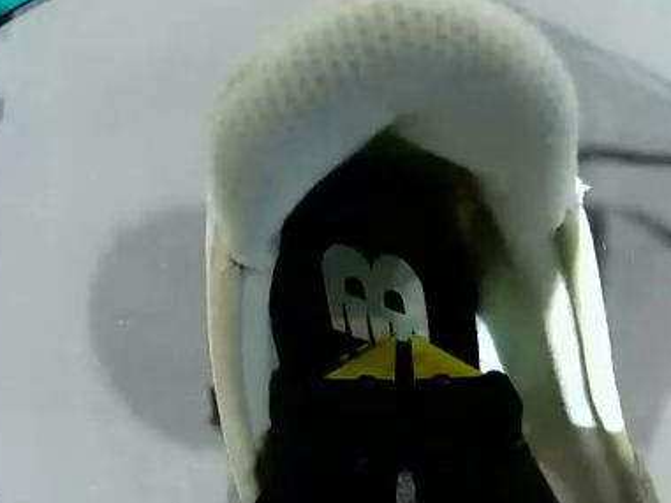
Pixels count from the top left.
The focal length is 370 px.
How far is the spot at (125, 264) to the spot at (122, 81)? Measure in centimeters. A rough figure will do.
9 cm
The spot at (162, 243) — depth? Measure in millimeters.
151 mm
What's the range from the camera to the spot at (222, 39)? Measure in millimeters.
154 mm
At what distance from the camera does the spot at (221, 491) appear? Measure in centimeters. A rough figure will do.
14 cm
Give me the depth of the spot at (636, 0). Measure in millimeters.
142 mm
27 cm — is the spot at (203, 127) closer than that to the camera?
Yes
